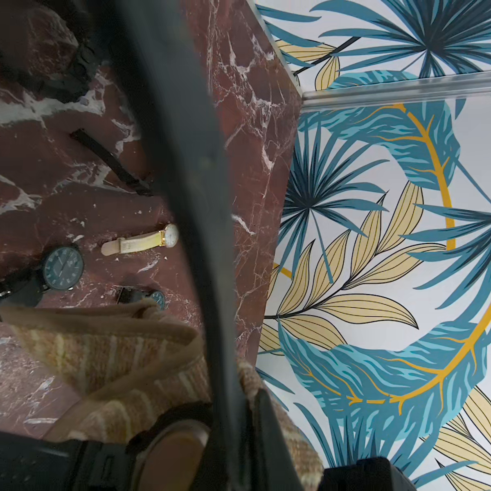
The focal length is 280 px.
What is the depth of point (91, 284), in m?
0.300
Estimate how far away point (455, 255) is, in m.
0.580
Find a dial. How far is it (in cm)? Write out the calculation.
Location: (64, 264)
Edge pixels: (62, 246), (62, 289)
Size in pixels = 289 − 246 = 43 px
Physical size ≈ 3.9 cm
Distance = focal length × physical size ÷ size in pixels = 280 × 3.9 ÷ 43 = 25.4 cm
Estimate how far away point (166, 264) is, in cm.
39.1
